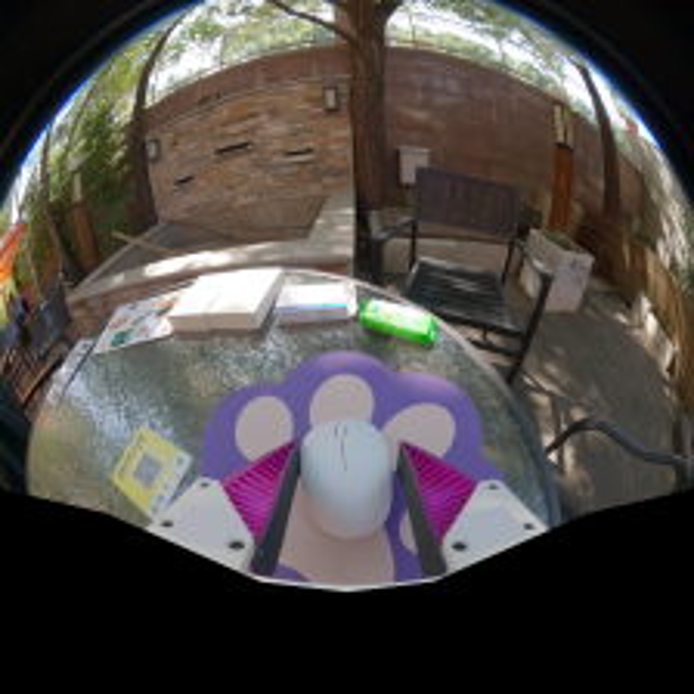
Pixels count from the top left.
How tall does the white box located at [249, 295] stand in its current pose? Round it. 0.03 metres
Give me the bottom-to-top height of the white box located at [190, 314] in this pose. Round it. 0.03 metres
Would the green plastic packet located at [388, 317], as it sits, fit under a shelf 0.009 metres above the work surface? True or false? false
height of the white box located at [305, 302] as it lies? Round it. 0.02 metres
